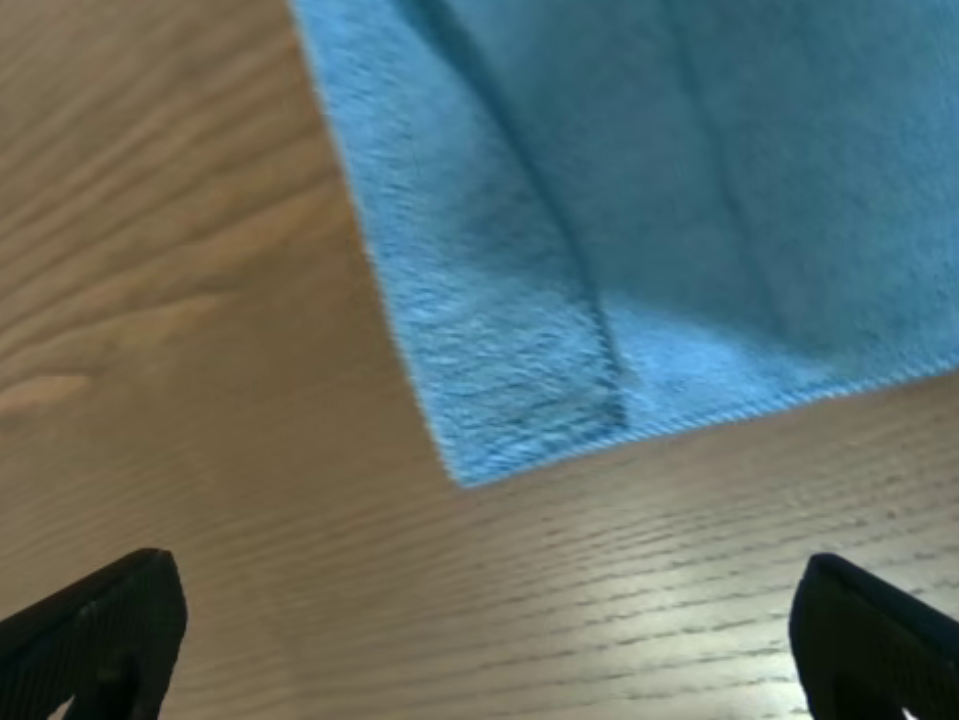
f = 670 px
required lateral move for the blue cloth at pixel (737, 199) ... right
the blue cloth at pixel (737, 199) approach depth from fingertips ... 9 cm
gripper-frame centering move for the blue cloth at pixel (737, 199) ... right by 6 cm, then up by 4 cm
